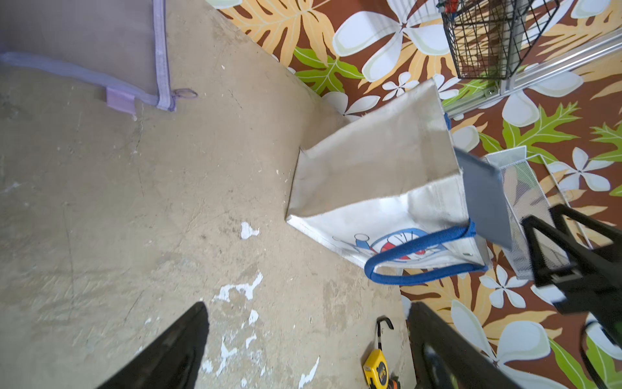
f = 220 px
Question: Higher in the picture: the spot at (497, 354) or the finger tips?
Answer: the finger tips

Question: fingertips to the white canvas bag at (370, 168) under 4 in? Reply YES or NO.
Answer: NO

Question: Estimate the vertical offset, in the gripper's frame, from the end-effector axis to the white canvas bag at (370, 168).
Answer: 0.9 in down

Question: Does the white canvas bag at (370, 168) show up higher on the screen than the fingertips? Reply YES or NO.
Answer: YES

